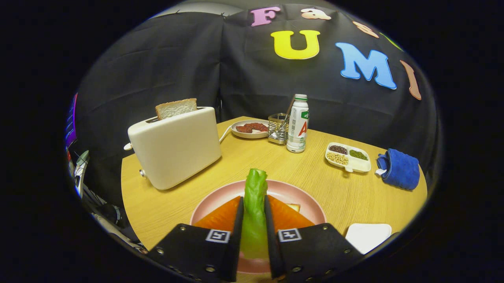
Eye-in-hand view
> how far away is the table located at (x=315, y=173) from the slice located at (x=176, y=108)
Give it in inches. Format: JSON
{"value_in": 14.7}
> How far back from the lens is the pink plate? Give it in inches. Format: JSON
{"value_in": 7.9}
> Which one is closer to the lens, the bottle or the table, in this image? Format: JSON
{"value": "table"}
